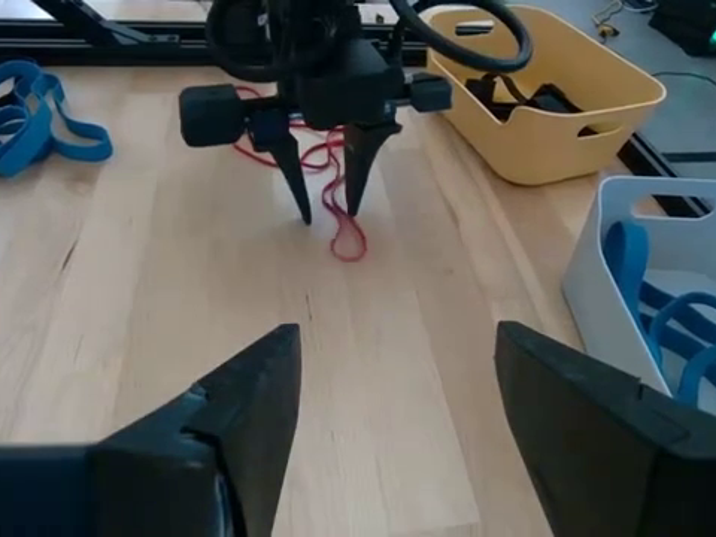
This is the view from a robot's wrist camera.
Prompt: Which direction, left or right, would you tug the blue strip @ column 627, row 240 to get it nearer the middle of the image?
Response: left

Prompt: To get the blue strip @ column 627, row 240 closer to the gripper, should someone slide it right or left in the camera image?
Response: left

